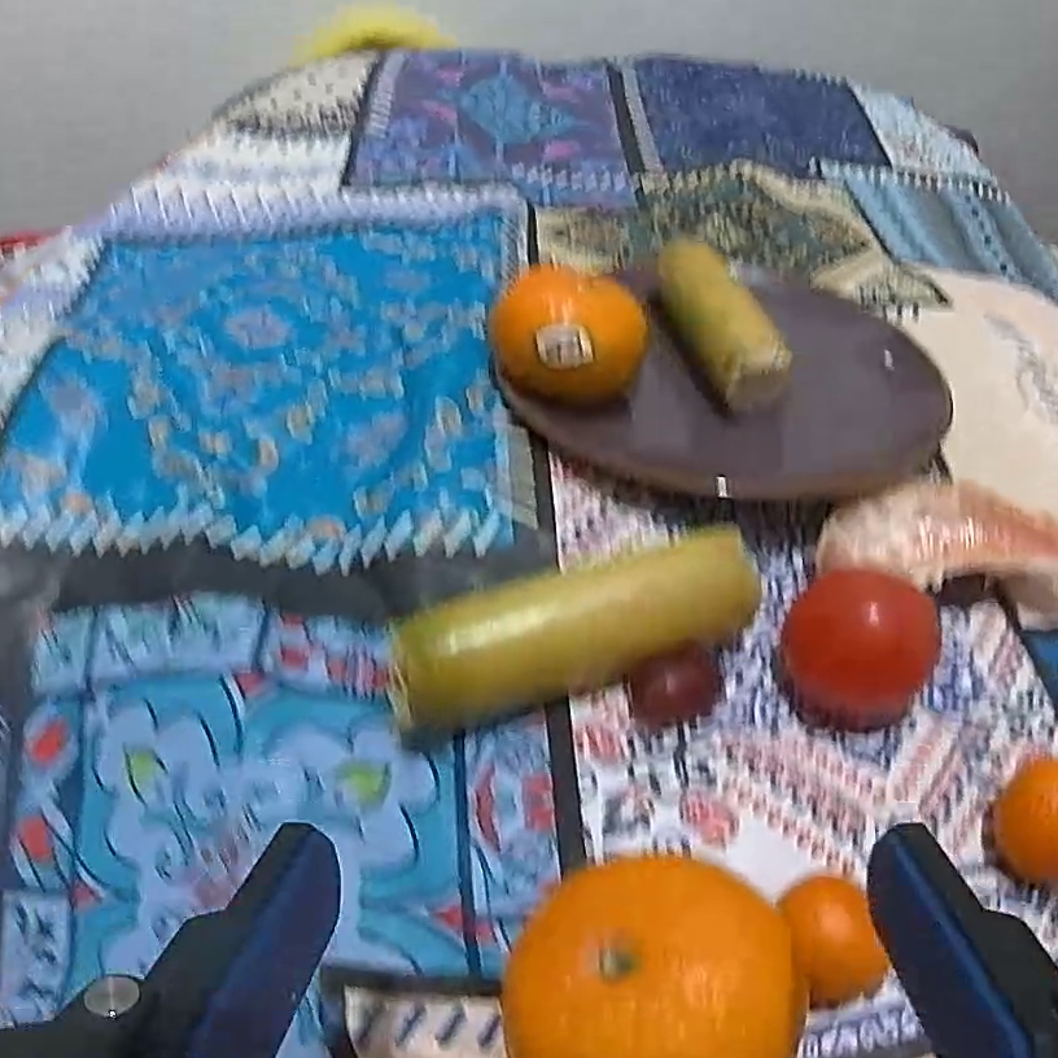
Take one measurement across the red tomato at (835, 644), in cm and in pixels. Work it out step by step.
Real size ≈ 4.8 cm
Edge pixels: (780, 629), (934, 672)
Apparent size = sqrt((934 - 780)^2 + (672 - 629)^2) = 160 px
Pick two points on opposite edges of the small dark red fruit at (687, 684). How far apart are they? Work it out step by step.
Real size ≈ 2.9 cm
Edge pixels: (629, 701), (723, 675)
Apparent size = sqrt((723 - 629)^2 + (701 - 675)^2) = 98 px
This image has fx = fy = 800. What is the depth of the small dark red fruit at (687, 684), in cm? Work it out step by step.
Depth = focal length * real size / apparent size = 800 * 2.9 / 98 = 23.7 cm
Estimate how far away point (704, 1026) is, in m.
0.135
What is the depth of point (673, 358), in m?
0.335
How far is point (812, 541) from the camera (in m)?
0.285
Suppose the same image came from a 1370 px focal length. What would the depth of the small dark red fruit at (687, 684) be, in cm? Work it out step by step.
Depth = focal length * real size / apparent size = 1370 * 2.9 / 98 = 40.5 cm
